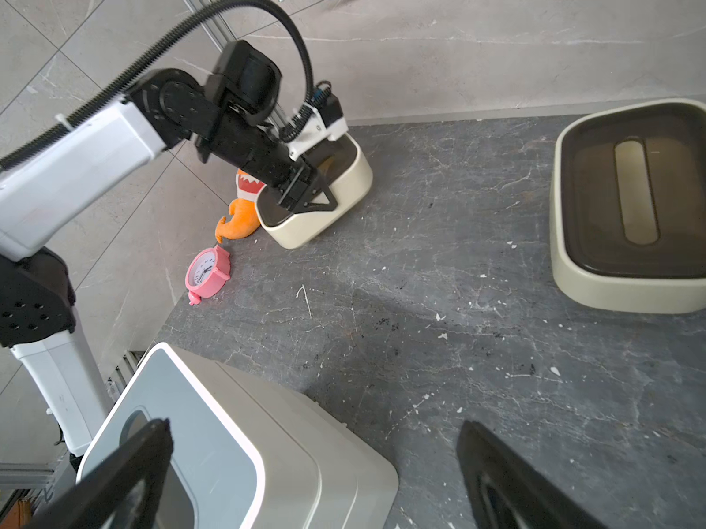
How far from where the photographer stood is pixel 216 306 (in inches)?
24.30

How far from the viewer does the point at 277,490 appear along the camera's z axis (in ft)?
0.54

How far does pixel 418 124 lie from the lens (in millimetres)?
596

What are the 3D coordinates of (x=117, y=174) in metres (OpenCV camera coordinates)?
(-0.239, -0.085, 0.275)

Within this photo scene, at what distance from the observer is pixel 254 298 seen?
0.58m

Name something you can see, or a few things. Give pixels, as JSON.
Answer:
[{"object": "dark-brown lid", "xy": [337, 164]}]

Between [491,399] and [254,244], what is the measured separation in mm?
526

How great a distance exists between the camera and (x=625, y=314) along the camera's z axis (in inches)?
13.04

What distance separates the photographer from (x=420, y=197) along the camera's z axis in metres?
0.51

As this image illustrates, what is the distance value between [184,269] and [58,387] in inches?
18.53

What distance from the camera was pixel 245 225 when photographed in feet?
2.13

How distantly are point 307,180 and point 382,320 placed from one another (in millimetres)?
214

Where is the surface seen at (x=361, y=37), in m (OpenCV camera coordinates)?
(0.013, -0.385, 0.546)

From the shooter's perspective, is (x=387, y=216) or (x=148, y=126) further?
(x=387, y=216)

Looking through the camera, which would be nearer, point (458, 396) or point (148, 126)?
point (148, 126)

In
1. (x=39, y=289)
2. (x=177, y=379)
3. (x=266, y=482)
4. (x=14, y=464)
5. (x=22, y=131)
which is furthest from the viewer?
(x=14, y=464)

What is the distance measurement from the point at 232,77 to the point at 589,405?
1.573 ft

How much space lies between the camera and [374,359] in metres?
0.41
